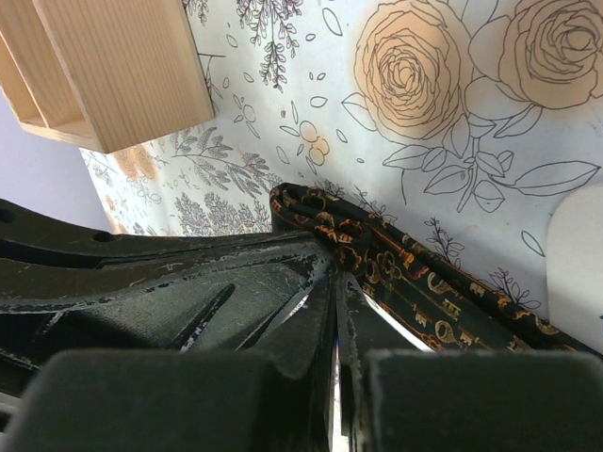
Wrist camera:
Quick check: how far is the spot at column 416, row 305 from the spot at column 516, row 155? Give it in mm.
61 mm
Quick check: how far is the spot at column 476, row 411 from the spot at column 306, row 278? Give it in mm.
119 mm
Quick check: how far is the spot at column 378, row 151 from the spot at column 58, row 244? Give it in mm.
113 mm
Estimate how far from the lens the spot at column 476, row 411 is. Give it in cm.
2.9 cm
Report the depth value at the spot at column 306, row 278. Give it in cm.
14.7 cm
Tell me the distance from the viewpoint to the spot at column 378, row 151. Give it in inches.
5.3 in
